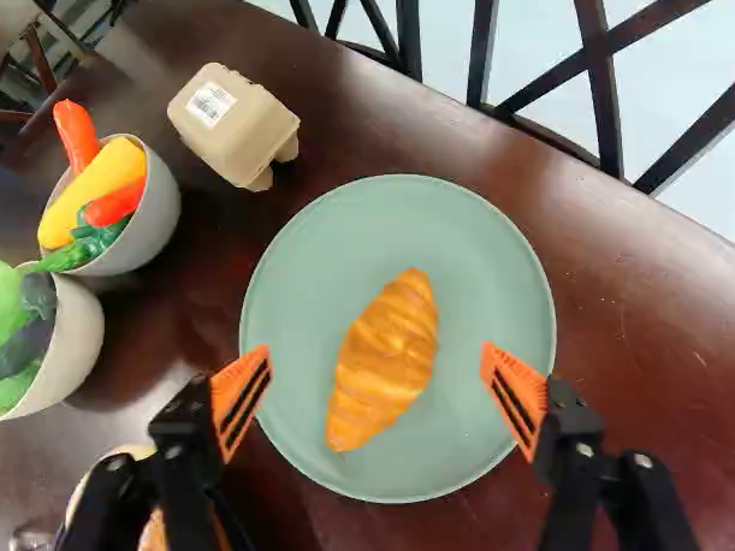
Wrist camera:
Question: Tell me the distance between the small carton at x=235, y=126 and the spot at x=83, y=29. (Unit: centimeters) Format: JSON
Answer: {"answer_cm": 364.2}

Question: Tell me the distance between the round green plate at x=491, y=285 and the spot at x=402, y=101. (Unit: centimeters) Format: JSON
Answer: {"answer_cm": 21.9}

Question: Tell me the distance between the spot at x=182, y=183 and the croissant at x=385, y=360. (Unit: centimeters) Format: JSON
Answer: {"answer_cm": 36.0}

Question: Tell me the distance between the spot at x=86, y=87 and the spot at x=693, y=480. (Unit: centimeters) Format: JSON
Answer: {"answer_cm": 97.1}

Question: Tell me the distance between the spot at x=408, y=161 and the spot at x=551, y=262. (Unit: centimeters) Format: JSON
Answer: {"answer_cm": 15.9}

